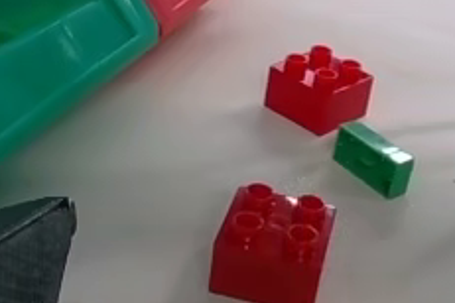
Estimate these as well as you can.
Should a rope on the small green block at (x=373, y=158) be pulled rightwards to centre it in the frame?
=> no
Someone told to hand over the right one of the small green block at (x=373, y=158) and the red block at (x=272, y=241), as seen in this photo, gives the small green block at (x=373, y=158). Was that wrong?
=> no
